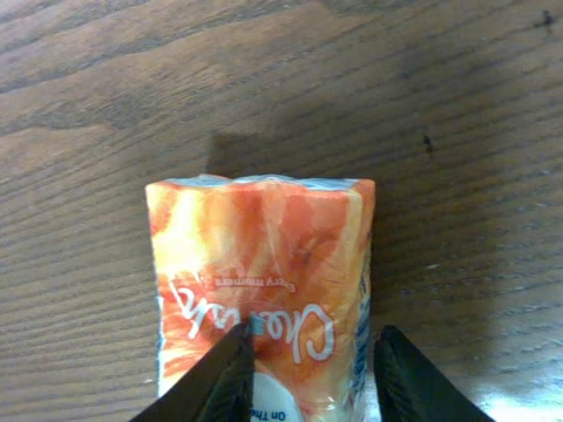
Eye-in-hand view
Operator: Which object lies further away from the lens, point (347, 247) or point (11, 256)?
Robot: Point (11, 256) is further.
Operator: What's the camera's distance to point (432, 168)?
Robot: 0.096m.
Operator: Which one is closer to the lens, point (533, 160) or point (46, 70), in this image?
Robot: The nearer one is point (533, 160).
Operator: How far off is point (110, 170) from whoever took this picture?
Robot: Roughly 0.132m from the viewpoint.
